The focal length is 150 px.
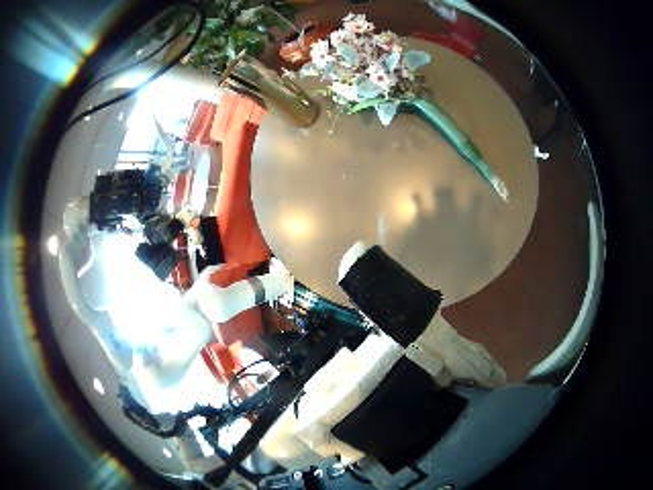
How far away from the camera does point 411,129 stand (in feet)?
0.851

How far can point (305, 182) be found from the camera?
0.420 meters

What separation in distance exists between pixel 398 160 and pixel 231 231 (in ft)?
3.543

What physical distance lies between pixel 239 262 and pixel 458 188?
4.554 feet

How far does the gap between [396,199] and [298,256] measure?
30.7 centimetres

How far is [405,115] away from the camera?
25.9cm

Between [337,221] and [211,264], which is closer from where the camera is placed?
[337,221]

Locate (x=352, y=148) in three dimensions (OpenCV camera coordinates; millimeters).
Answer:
(75, -228, 338)

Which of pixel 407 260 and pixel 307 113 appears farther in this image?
pixel 307 113

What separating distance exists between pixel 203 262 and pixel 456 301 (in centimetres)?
143.7

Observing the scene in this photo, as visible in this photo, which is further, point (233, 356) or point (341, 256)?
point (233, 356)

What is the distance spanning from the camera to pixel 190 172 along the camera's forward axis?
2506 millimetres

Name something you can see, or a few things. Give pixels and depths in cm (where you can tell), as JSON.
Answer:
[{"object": "round table", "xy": [429, 235], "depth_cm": 27.1}, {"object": "bouquet", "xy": [378, 72]}]

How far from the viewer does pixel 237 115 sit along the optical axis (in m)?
1.218

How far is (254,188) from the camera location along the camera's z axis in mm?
553

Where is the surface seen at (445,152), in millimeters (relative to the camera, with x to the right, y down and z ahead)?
(256, -183, 230)

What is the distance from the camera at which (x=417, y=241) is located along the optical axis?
11.23 inches

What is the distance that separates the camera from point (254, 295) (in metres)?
0.450
